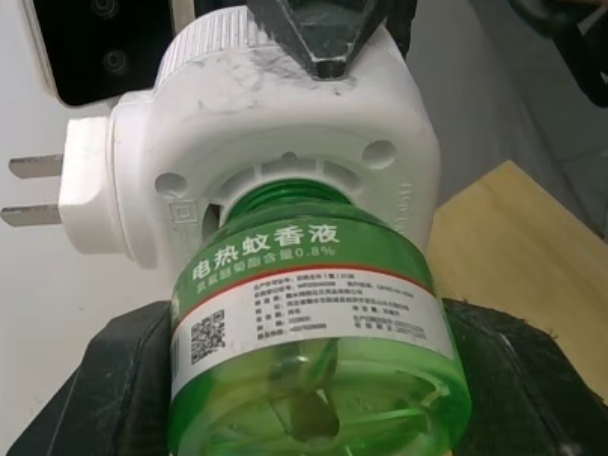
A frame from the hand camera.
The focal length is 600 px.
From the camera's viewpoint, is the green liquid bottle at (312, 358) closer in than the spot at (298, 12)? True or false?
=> true
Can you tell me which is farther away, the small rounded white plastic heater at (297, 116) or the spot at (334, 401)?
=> For the small rounded white plastic heater at (297, 116) versus the spot at (334, 401), the deeper object is the small rounded white plastic heater at (297, 116).
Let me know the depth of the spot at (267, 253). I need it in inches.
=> The distance between the lens and the spot at (267, 253) is 3.0 inches.
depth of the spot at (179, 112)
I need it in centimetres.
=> From where the picture was taken, the spot at (179, 112) is about 9.7 centimetres away.
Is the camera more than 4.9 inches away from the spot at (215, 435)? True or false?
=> false
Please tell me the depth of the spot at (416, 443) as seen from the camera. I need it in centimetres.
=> The spot at (416, 443) lies at roughly 8.1 centimetres from the camera.
